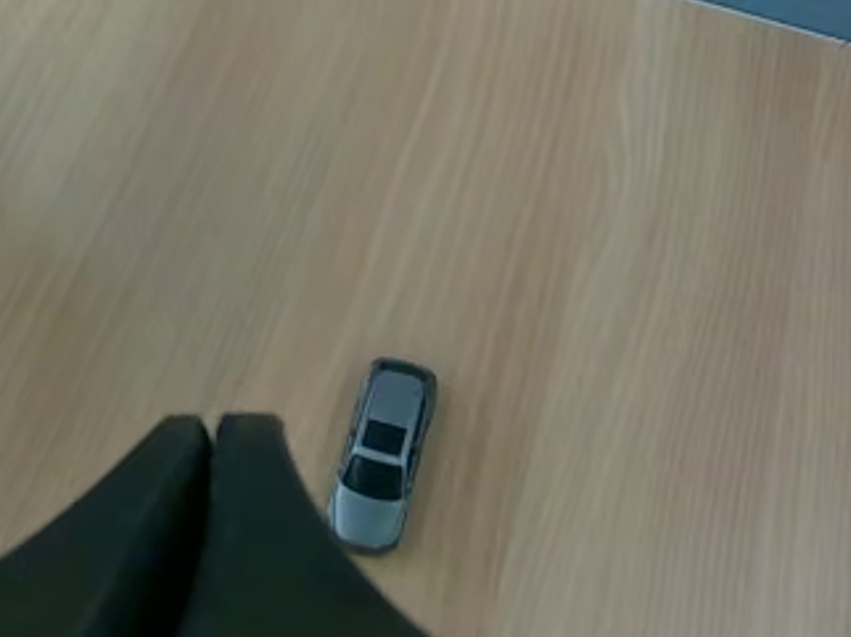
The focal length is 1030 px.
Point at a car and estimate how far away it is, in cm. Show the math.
Location: (395, 403)
Edges: (345, 447), (420, 465)
Size in pixels = sqrt((420 - 345)^2 + (465 - 447)^2) = 77 px
Real size ≈ 2.6 cm
Depth = focal length * real size / size in pixels = 1030 * 2.6 / 77 = 34.8 cm
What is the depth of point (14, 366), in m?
0.38
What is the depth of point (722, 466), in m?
0.37
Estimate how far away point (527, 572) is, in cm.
35.1
